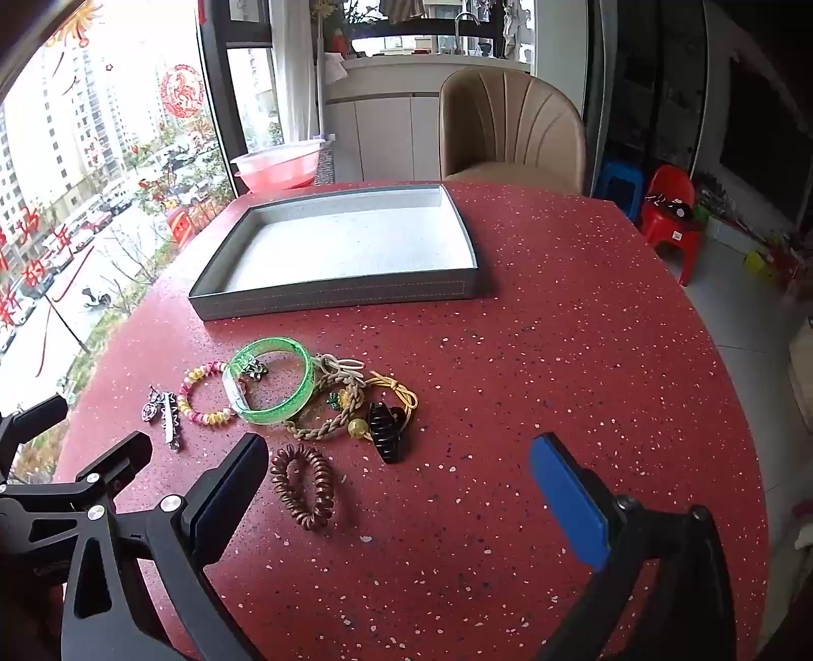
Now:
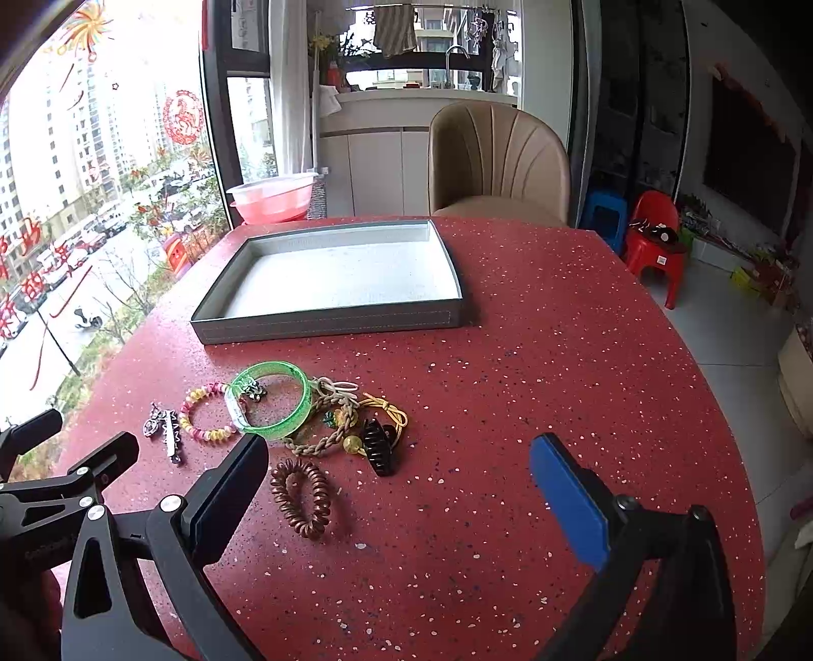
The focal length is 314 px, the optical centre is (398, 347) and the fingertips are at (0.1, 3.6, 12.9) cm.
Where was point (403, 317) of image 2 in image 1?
[413, 287]
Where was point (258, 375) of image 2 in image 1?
[258, 352]
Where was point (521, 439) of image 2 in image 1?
[539, 424]
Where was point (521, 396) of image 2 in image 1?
[539, 376]
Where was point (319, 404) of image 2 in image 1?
[323, 383]
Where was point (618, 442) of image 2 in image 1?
[638, 430]
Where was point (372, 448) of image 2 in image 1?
[379, 433]
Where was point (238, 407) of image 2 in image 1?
[236, 388]
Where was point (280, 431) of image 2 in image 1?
[281, 414]
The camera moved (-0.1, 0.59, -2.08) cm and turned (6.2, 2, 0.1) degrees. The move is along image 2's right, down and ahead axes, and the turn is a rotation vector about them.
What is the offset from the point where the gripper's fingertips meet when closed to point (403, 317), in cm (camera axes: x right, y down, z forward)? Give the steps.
In image 1: (413, 287)
Lens distortion: small
With the camera's turn undone = (413, 287) rotated by (-6.2, -2, -0.1) degrees = (402, 322)
Disparity in y = 322 − 317 = 5 px, too small to triangulate
Depth by eye ≈ 30.3 cm
Right of the camera = (x − centre x) × depth ÷ focal length = (403 − 398) × 30.3 ÷ 314 = 0.5 cm
Down from the camera = (y − centre y) × depth ÷ focal length = (317 − 347) × 30.3 ÷ 314 = -2.9 cm
Offset = (right, down, depth) − fingertips = (0.5, -2.9, 30.3) − (0.1, 3.6, 12.9) = (0.4, -6.5, 17.4) cm
Would closing now pinch that exact spot? no
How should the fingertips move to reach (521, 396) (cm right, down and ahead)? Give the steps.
In image 1: (539, 376)
Lens distortion: too large to triangulate
Depth by eye ≈ 25.4 cm
Right of the camera ≈ 10.7 cm
Down from the camera ≈ 4.3 cm
Offset = (right, down, depth) − fingertips = (10.7, 4.3, 25.4) − (0.1, 3.6, 12.9) = (10.6, 0.7, 12.5) cm
Would closing now pinch that exact spot? no
